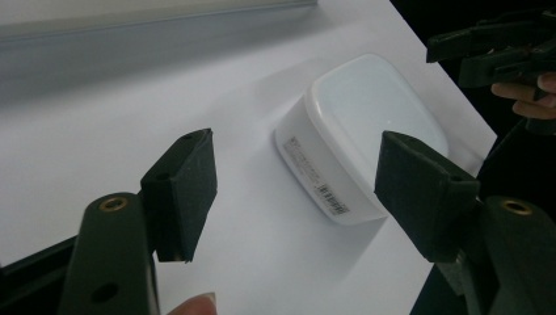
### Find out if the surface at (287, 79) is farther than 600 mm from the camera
no

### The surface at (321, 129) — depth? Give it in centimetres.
Roughly 18 cm from the viewpoint.

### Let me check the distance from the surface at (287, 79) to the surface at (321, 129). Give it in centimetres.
11 cm or so.

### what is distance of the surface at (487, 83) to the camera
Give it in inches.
9 in from the camera.

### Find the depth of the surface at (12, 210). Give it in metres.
0.14 m.

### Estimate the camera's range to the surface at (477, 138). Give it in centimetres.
44 cm, roughly.

